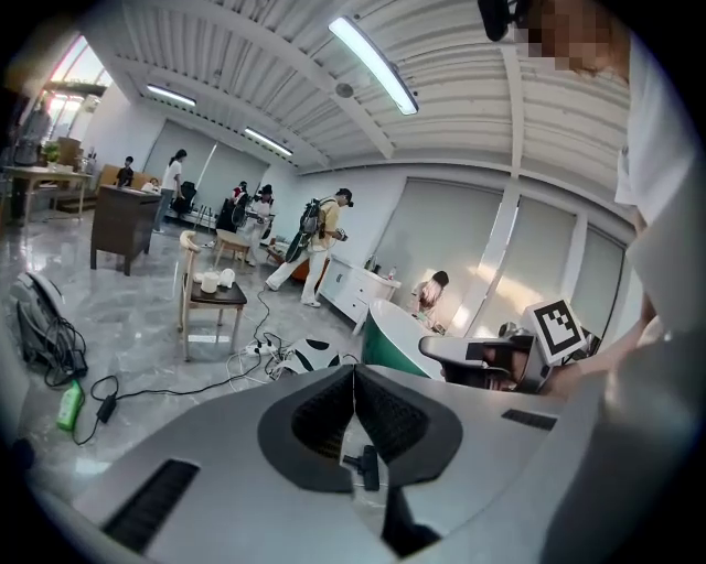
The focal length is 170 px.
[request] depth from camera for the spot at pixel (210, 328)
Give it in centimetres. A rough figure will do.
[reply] Looks like 102 cm.
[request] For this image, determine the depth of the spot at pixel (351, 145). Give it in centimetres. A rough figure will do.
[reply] Close to 282 cm.
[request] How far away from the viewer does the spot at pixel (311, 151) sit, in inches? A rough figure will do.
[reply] Maybe 130 in.
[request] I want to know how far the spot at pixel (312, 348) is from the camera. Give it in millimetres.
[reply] It's about 1071 mm away.
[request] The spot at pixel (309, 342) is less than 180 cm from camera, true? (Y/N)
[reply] Y.
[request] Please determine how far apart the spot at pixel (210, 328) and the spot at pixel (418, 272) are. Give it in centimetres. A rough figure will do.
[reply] Estimated: 248 cm.
